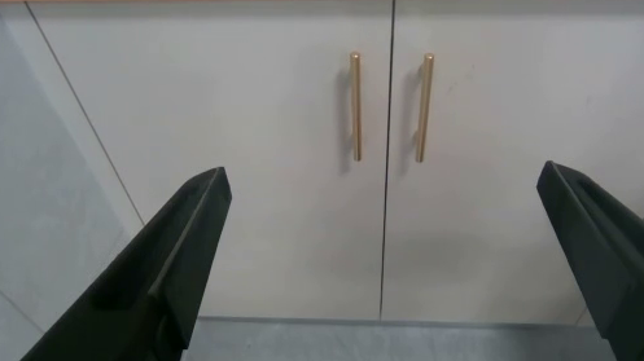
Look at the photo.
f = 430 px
Seen from the camera, point (x=302, y=193) lies at a depth of 61.4 centimeters.
The camera sees the cabinet doors located at (x=388, y=154) at a depth of 55.3 centimeters.
The depth of point (x=452, y=38) is 43.6 centimeters.
In this image, the depth of point (x=53, y=237) is roughly 56.2 centimeters.
Judging by eye, point (x=442, y=271) is 71.4 centimeters from the camera.
The distance separating point (x=302, y=193) and the cabinet doors located at (x=388, y=154) is roughly 14.1 centimeters.
From the viewpoint of this photo, point (x=430, y=73) is 44.0 centimeters away.
Point (x=582, y=163) is at a depth of 52.5 centimeters.
